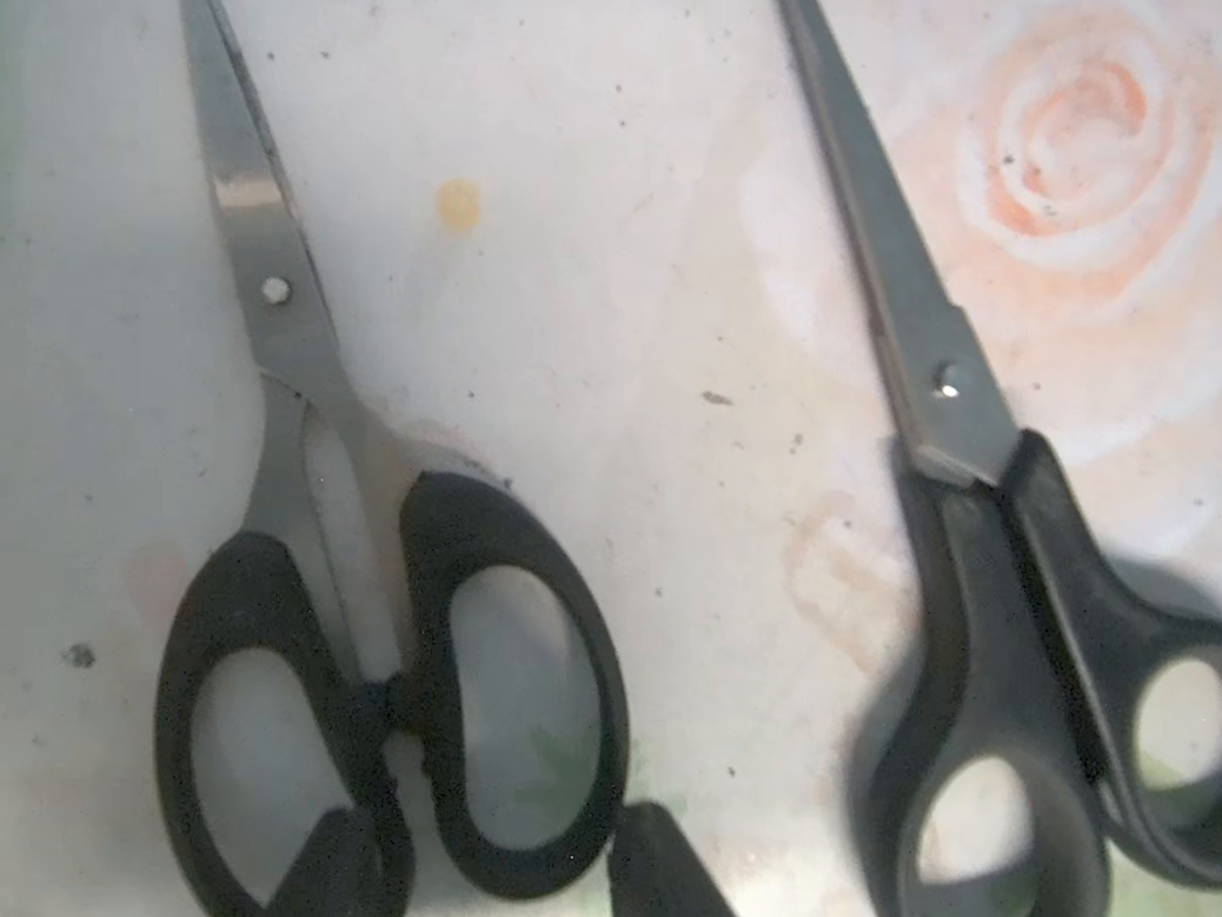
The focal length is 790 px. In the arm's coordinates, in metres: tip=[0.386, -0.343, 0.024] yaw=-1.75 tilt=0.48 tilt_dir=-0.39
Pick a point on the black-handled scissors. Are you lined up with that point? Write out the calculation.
Black-handled scissors: at (1047, 649)
Going straight down, the gripper lands at: (489, 779)
Error right in the image: about 0.074 m
Error up in the image: about 0.014 m
Image right, in the arm's axes = (cos(yaw), sin(yaw)) = (cos(-1.75), sin(-1.75)) = (-0.178, -0.984)
Image up, in the arm's axes = (-sin(yaw), cos(yaw)) = (0.984, -0.178)
Move = error right * image right + error up * image up = 0.074 * (-0.178, -0.984) + 0.014 * (0.984, -0.178) = (0.001, -0.075) m
Target = tip + move = (0.386, -0.343) + (0.001, -0.075) = (0.387, -0.418) m
Distance to move = sqrt(0.001^2 + (-0.075)^2) = 0.075 m
Lined up (within 0.02 m)? 0.075 >= 0.02, so no
